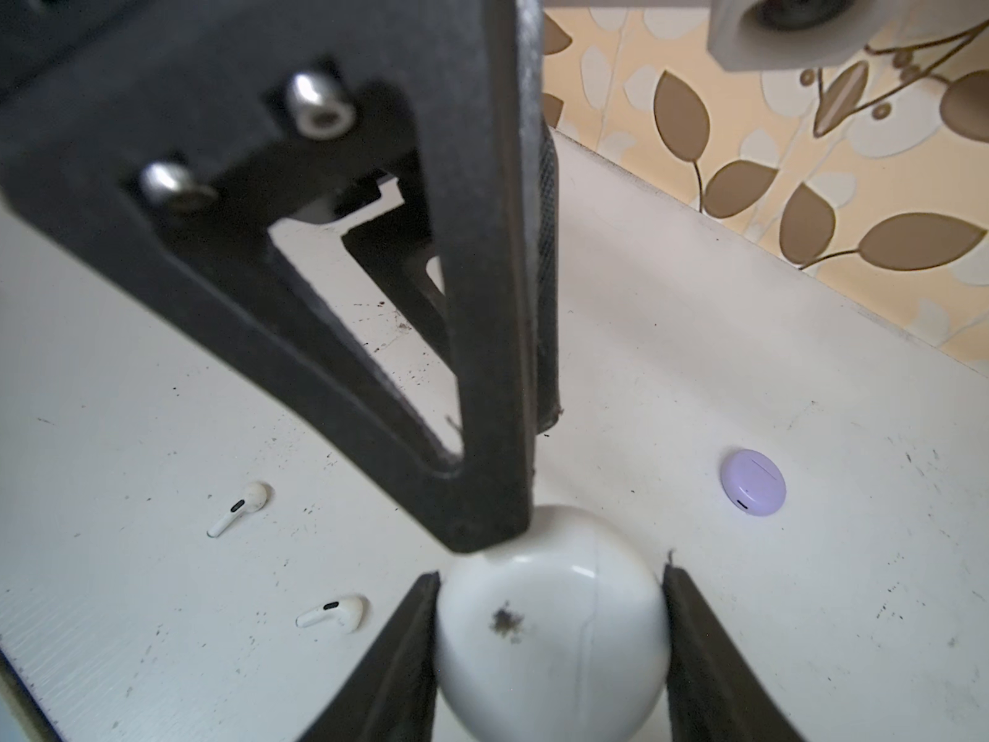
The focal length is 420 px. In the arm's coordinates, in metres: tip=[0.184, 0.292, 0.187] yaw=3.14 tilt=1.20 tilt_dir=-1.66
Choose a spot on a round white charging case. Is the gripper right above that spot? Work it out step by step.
Round white charging case: at (551, 641)
Where the gripper would land: (544, 597)
Offset right in the picture ≈ -0.002 m
Offset up in the picture ≈ -0.010 m
Picture right, in the arm's axes = (cos(yaw), sin(yaw)) = (cos(3.14), sin(3.14)) = (-1.000, 0.002)
Picture up, in the arm's axes = (-sin(yaw), cos(yaw)) = (-0.002, -1.000)
Move = offset right × picture right + offset up × picture up = -0.002 × (-1.000, 0.002) + (-0.010) × (-0.002, -1.000) = (0.002, 0.010) m
Goal = tip + move = (0.184, 0.292) + (0.002, 0.010) = (0.186, 0.302) m
Length of the move = √(0.002² + 0.010²) = 0.010 m
Lined up (within 0.02 m)? 0.010 < 0.02, so yes
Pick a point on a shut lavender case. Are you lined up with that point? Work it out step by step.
Shut lavender case: at (751, 480)
Where the gripper would land: (544, 597)
Offset right in the picture ≈ 0.199 m
Offset up in the picture ≈ 0.121 m
Picture right, in the arm's axes = (cos(yaw), sin(yaw)) = (cos(3.14), sin(3.14)) = (-1.000, 0.002)
Picture up, in the arm's axes = (-sin(yaw), cos(yaw)) = (-0.002, -1.000)
Move = offset right × picture right + offset up × picture up = 0.199 × (-1.000, 0.002) + 0.121 × (-0.002, -1.000) = (-0.199, -0.121) m
Goal = tip + move = (0.184, 0.292) + (-0.199, -0.121) = (-0.015, 0.171) m
Length of the move = √((-0.199)² + (-0.121)²) = 0.233 m
Lined up (within 0.02 m)? 0.233 ≥ 0.02, so no
